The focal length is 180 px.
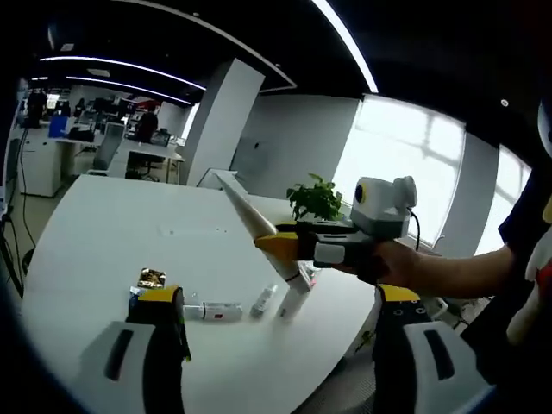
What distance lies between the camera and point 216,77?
2.477 meters

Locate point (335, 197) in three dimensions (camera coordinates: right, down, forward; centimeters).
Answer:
(37.4, -6.2, 116.9)

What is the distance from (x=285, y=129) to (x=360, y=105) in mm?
1439

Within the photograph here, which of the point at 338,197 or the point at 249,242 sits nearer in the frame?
the point at 249,242

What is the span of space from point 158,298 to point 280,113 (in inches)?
146.79

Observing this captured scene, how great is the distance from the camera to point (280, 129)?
3.242m

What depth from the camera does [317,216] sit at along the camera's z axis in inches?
42.84

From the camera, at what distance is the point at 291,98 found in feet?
10.359

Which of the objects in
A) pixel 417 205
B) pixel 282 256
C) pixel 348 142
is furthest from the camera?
pixel 348 142

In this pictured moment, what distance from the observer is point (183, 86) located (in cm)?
418.9

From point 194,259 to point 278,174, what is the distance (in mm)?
2826

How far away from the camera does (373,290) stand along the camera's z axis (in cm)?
62.9

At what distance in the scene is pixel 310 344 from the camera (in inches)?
12.31

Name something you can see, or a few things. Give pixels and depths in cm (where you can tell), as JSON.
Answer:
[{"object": "potted plant", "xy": [315, 197], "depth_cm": 108.0}, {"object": "red band", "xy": [296, 296]}, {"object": "small white tube", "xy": [216, 310], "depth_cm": 30.3}, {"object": "small bottle", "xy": [263, 300], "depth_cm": 38.0}, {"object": "gold sachet", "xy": [151, 279], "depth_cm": 31.8}, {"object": "table", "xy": [78, 224]}]

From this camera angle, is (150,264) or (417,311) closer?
(417,311)

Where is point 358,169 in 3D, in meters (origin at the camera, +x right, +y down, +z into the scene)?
(1.147, -0.538, 2.444)

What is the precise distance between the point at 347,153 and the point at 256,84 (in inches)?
78.66

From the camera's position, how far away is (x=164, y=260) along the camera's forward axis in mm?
398
